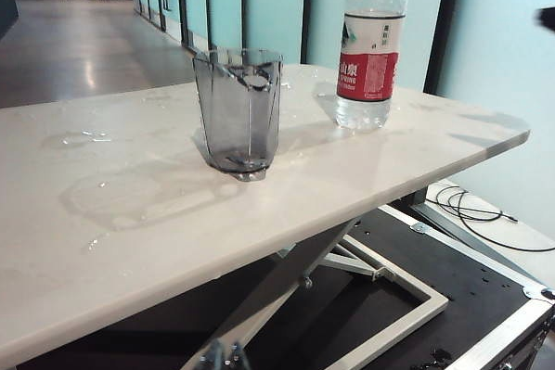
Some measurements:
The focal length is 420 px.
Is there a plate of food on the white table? No, there is no plate of food on the table.
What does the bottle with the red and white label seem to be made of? It seems to be made of clear plastic.
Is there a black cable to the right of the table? Yes, there is.
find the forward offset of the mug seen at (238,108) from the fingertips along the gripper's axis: 277 mm.
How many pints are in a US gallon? Eight pints
